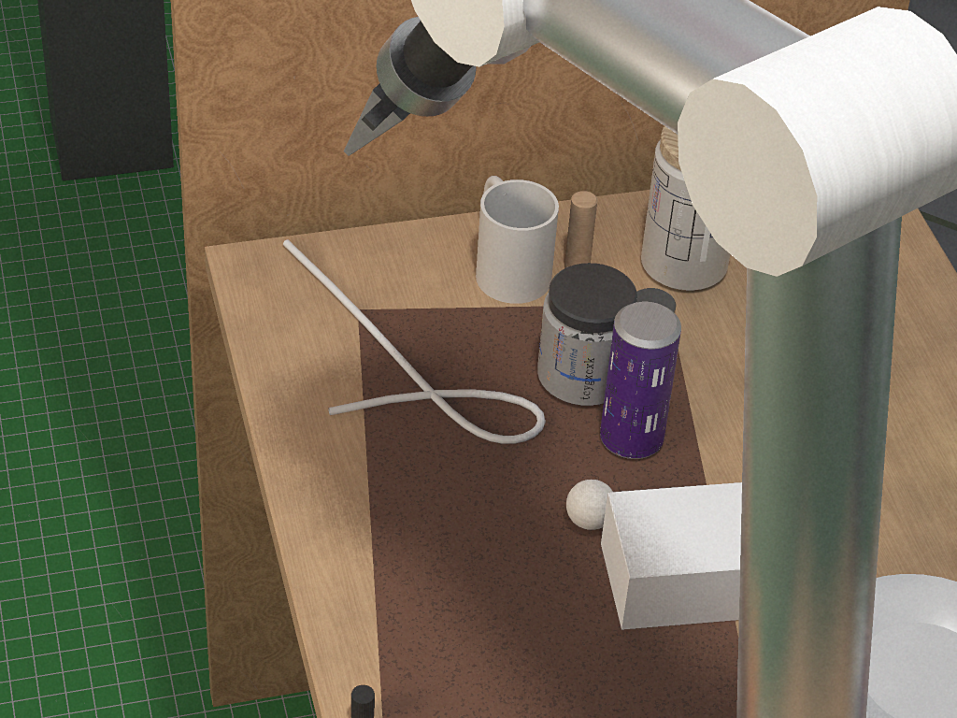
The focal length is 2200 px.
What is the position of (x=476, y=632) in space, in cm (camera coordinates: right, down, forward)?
(-0.2, 20.7, 166.7)

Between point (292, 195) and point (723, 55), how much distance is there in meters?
0.949

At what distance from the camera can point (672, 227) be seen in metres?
1.905

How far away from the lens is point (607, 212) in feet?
6.653

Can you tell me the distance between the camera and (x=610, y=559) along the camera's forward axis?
5.575ft

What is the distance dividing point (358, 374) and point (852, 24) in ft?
2.739

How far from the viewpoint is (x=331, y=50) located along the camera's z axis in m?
1.909

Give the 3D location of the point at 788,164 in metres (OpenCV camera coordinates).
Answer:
(0.147, -0.092, 1.043)

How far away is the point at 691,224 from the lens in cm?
189.6

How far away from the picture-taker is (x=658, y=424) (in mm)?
1780

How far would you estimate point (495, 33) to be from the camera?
1.235 meters

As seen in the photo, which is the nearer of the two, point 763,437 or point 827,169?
point 827,169

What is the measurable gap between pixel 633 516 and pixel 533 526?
10.3 cm

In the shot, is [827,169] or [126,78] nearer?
[827,169]

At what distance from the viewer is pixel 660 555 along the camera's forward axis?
164.9 centimetres

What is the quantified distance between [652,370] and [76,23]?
1.492 metres

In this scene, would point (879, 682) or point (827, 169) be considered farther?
point (879, 682)
